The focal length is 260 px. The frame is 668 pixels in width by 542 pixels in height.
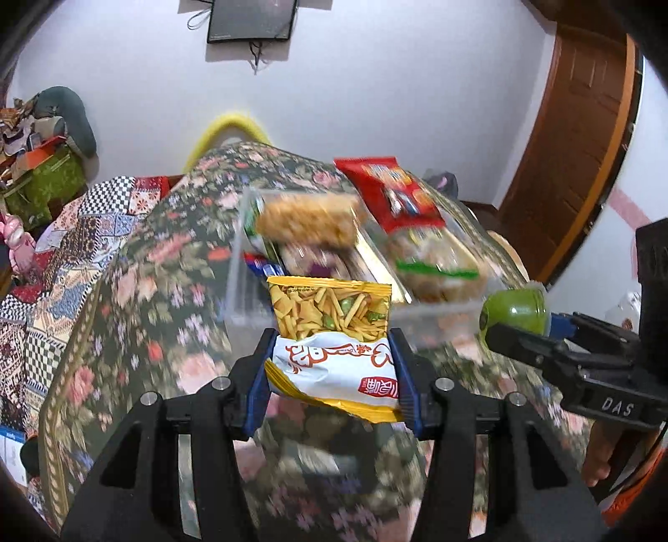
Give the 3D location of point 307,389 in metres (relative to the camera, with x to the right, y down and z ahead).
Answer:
(-0.010, 0.043, 0.084)

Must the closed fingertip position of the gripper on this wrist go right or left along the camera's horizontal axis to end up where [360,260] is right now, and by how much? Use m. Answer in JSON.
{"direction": "right", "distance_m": 0.021}

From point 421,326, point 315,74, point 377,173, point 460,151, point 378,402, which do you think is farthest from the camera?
point 460,151

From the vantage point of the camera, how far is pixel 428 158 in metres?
1.537

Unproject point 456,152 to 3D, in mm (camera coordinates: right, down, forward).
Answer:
(861, -826, 1537)

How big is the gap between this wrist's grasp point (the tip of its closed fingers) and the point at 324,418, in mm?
88

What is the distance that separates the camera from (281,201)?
19.1 cm

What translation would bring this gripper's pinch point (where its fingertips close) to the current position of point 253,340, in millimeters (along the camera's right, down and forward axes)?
(-52, 11, 24)

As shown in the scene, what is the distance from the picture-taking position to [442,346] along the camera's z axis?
0.239m

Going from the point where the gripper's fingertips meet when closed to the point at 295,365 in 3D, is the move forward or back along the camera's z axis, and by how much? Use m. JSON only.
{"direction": "back", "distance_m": 0.037}

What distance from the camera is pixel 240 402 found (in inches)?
2.75

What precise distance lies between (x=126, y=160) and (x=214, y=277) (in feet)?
4.687

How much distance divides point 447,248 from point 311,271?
0.139 m

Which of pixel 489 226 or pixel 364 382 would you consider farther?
pixel 489 226

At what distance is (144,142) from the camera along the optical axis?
97.4 cm

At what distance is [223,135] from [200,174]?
922mm

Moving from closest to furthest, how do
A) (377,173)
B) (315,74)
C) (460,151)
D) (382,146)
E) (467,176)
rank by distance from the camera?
(377,173)
(315,74)
(382,146)
(460,151)
(467,176)

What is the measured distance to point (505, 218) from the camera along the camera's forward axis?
6.019 feet

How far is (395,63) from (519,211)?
59.31 inches

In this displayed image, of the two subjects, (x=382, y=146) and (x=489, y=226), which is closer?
(x=382, y=146)

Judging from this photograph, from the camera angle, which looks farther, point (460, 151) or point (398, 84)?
point (460, 151)

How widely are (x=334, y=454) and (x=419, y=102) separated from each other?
1.644 meters

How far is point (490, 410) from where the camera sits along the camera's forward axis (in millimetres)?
63

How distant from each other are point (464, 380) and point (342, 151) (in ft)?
4.653

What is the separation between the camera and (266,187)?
397 mm

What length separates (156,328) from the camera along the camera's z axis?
18.9 cm

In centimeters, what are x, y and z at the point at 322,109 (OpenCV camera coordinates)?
(-6.2, -84.8, 117.5)
